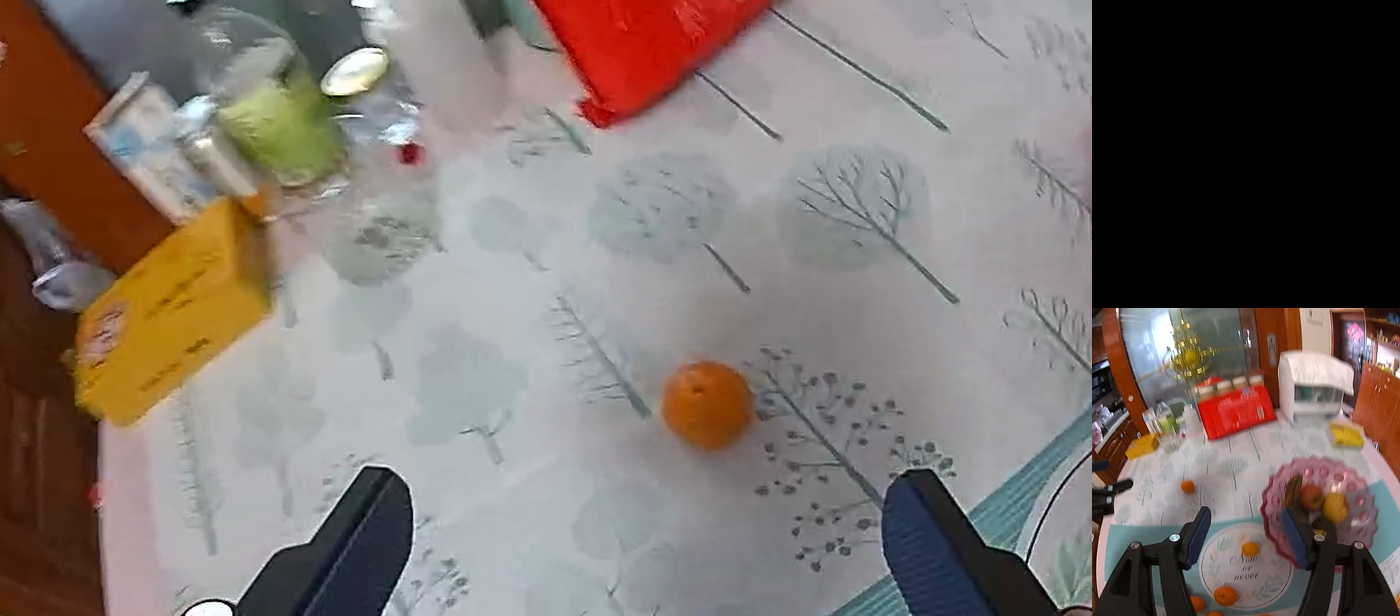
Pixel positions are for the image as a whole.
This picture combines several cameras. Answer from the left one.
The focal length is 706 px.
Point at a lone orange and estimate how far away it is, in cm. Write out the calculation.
Location: (707, 406)
Endpoints: (670, 374), (744, 433)
Apparent size = √((744 − 670)² + (433 − 374)²) = 95 px
True size ≈ 4.4 cm
Depth = focal length × true size ÷ apparent size = 706 × 4.4 ÷ 95 = 32.7 cm
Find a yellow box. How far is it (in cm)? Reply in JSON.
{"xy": [174, 313], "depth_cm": 42.3}
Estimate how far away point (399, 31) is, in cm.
43.7
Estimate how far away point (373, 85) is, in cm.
48.4
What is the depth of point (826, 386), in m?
0.336
